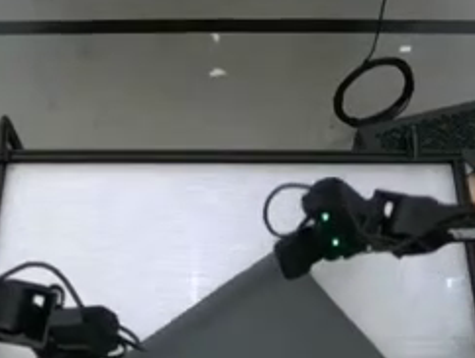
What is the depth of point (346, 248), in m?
0.912
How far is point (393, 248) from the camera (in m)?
0.819
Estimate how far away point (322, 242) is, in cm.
94.8
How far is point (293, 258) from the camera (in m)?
0.928
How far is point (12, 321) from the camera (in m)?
0.781
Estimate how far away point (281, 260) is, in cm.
93.9
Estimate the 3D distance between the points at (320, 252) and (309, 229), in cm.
4.3
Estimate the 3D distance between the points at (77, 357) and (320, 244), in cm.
39.4
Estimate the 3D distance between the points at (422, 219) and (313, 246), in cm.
19.9
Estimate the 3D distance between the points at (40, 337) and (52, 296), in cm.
5.7
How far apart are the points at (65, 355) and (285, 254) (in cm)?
34.5
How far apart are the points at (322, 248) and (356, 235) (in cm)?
8.3
